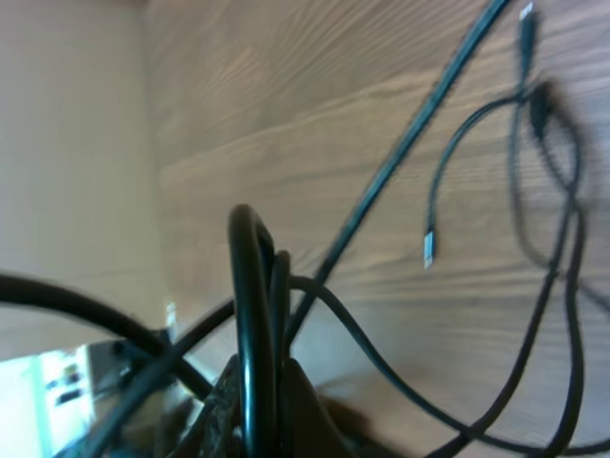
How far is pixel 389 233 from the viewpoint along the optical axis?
408 mm

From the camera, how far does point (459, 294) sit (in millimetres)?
355

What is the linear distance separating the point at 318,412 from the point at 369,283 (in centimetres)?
37.4

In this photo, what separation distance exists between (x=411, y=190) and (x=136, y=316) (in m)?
0.769

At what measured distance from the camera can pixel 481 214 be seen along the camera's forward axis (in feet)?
1.090

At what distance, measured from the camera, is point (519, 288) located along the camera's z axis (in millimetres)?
315

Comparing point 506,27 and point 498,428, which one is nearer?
point 506,27

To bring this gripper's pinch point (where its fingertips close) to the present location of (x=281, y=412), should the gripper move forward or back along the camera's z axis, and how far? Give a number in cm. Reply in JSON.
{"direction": "back", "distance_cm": 2.2}

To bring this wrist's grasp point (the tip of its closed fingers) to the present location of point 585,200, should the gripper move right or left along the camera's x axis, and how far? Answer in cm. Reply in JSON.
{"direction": "right", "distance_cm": 18.6}

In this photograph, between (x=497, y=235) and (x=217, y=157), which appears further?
(x=217, y=157)

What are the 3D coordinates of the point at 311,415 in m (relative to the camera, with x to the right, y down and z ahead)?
(0.001, 0.030, 0.066)

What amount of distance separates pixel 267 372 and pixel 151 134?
3.247 feet

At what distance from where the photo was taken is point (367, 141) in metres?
0.417

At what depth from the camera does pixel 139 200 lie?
942mm

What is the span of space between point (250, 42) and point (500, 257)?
0.439 metres

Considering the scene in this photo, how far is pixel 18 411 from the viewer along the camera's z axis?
8.321ft

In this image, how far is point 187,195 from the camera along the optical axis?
0.809m

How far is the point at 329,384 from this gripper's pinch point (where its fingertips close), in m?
0.441

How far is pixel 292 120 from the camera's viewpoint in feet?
1.679

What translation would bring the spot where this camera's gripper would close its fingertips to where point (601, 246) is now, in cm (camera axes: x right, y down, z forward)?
(19.3, -2.4, 17.7)

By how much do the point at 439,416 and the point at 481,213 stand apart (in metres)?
0.190

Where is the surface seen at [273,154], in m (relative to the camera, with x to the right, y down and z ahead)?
(-0.043, -0.100, 0.553)

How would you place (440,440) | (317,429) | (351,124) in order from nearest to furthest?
(317,429) < (440,440) < (351,124)

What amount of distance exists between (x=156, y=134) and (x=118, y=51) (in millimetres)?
212

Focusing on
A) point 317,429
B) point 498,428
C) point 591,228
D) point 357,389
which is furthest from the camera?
point 357,389

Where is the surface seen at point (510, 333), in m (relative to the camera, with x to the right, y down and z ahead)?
(0.155, 0.080, 0.324)

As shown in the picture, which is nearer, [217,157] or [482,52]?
[482,52]
